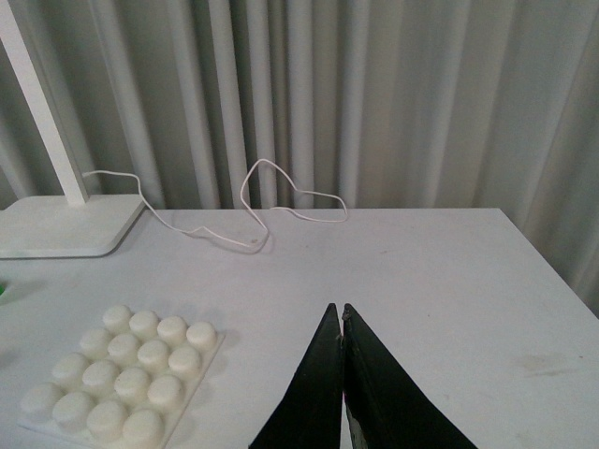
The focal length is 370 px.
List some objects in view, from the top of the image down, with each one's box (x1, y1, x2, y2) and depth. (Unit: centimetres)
1. white desk lamp: [0, 0, 143, 258]; 54.4 cm
2. white egg tray: [18, 306, 225, 449]; 30.6 cm

